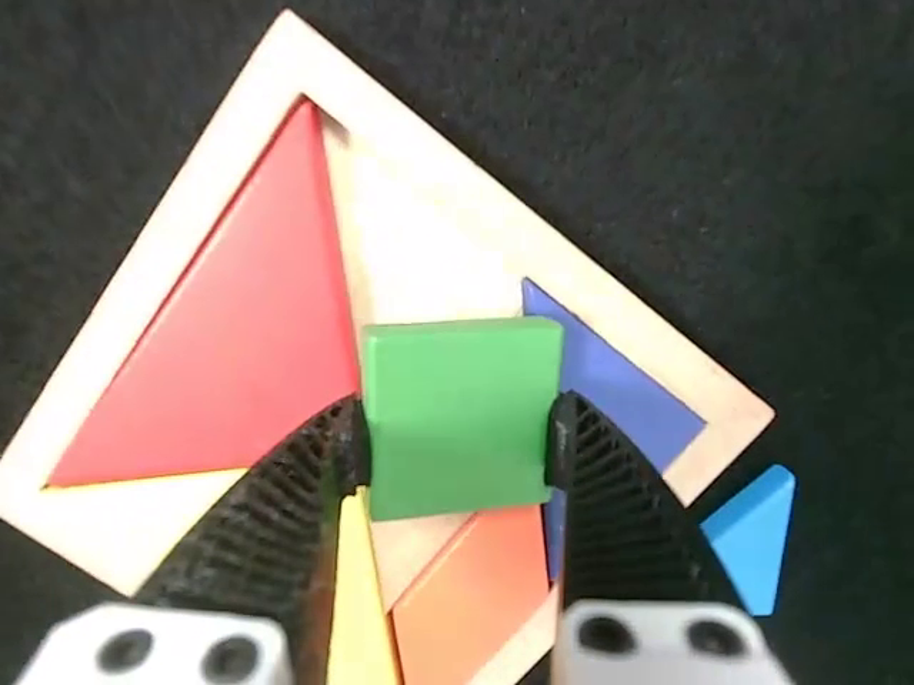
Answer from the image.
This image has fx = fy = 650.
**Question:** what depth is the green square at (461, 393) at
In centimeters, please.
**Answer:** The distance from the camera to the green square at (461, 393) is 12.3 centimeters.

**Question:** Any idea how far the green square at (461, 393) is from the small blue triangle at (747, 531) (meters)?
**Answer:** Taking depth into account, the green square at (461, 393) and the small blue triangle at (747, 531) are 0.072 meters apart.

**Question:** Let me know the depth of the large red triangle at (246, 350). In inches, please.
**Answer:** Along the camera's viewing axis, the large red triangle at (246, 350) is 5.3 inches out.

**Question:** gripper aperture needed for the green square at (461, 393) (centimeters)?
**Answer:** The true width of the green square at (461, 393) is 3.5 centimeters.

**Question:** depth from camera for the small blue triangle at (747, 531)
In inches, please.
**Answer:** The depth of the small blue triangle at (747, 531) is 5.6 inches.

